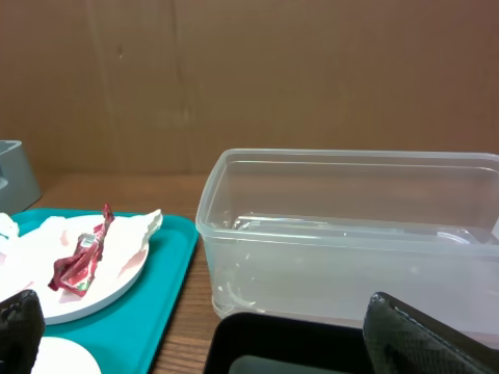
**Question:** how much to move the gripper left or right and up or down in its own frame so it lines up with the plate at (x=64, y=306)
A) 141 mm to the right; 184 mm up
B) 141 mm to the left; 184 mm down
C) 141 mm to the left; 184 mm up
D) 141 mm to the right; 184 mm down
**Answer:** B

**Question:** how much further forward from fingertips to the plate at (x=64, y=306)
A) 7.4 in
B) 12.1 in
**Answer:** A

